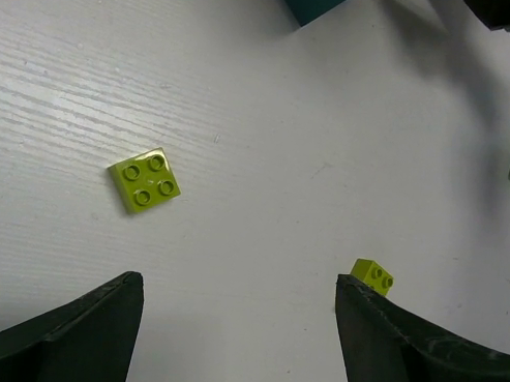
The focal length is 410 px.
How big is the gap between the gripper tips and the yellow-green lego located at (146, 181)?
About 12.3 centimeters from the yellow-green lego located at (146, 181).

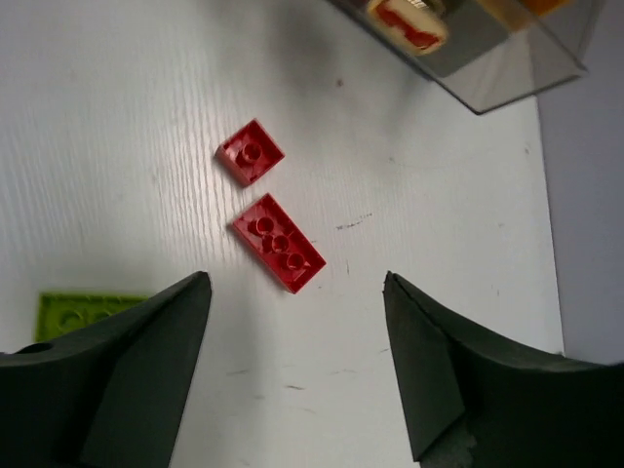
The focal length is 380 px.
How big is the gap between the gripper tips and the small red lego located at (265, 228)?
About 11.6 centimeters from the small red lego located at (265, 228).

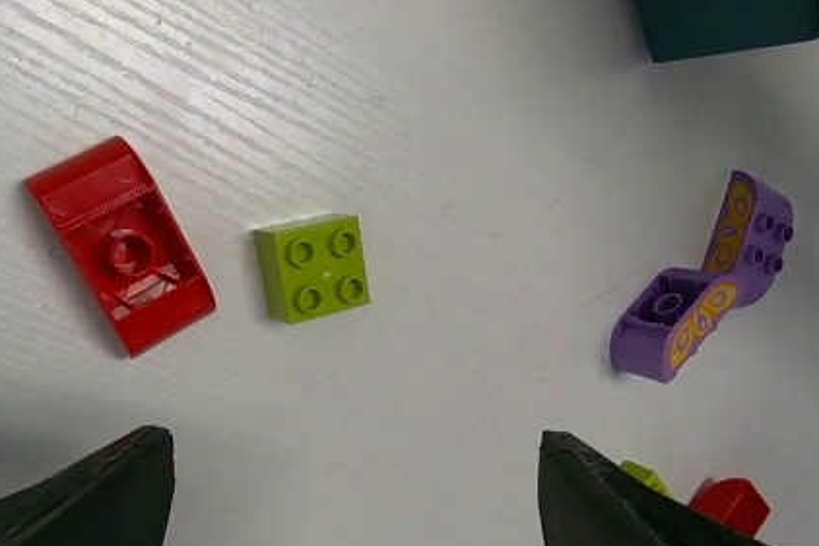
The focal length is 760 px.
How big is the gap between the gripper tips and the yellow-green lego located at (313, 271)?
About 11.9 centimeters from the yellow-green lego located at (313, 271).

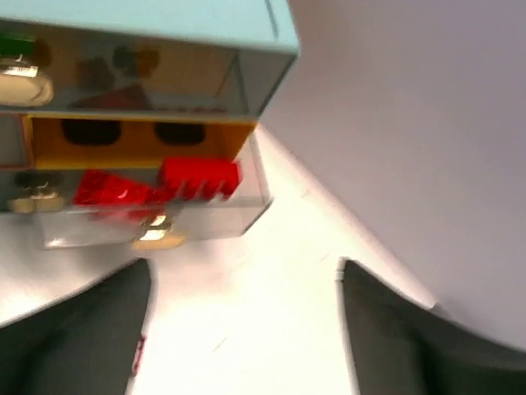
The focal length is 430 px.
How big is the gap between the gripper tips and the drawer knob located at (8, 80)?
About 18.0 centimeters from the drawer knob located at (8, 80).

